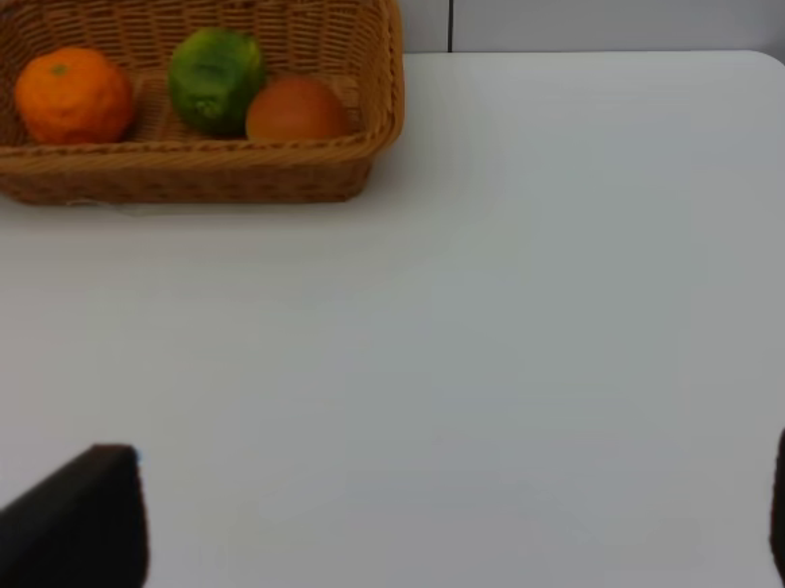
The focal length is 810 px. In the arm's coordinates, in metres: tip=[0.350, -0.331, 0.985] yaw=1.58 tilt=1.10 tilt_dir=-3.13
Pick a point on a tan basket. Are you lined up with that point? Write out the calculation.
Tan basket: at (189, 173)
Where the gripper would land if lowered straight down: below the picture
Error right in the picture: about -0.157 m
Error up in the picture: about 0.328 m
Picture right, in the arm's axes = (cos(yaw), sin(yaw)) = (cos(1.58), sin(1.58)) = (-0.009, 1.000)
Picture up, in the arm's axes = (-sin(yaw), cos(yaw)) = (-1.000, -0.009)
Move = error right * picture right + error up * picture up = -0.157 * (-0.009, 1.000) + 0.328 * (-1.000, -0.009) = (-0.327, -0.160) m
Goal = tip + move = (0.350, -0.331) + (-0.327, -0.160) = (0.023, -0.491) m
Length of the move = sqrt((-0.327)^2 + (-0.160)^2) = 0.364 m
Lined up (within 0.02 m)? 0.364 >= 0.02, so no
